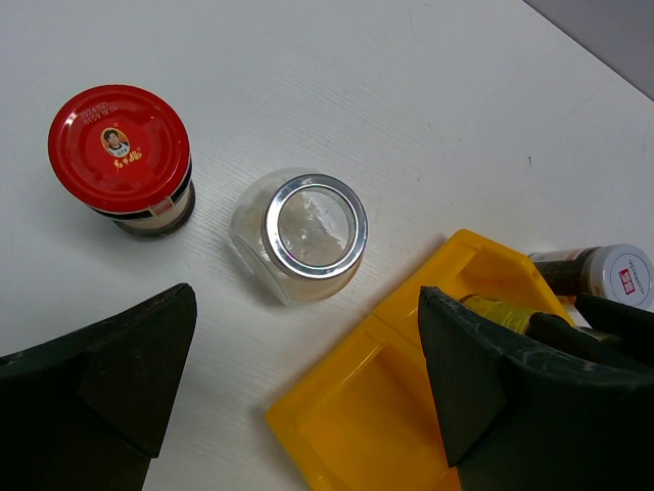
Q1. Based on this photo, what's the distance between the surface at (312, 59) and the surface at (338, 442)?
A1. Best guess: 348 mm.

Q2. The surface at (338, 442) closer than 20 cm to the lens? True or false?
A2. False.

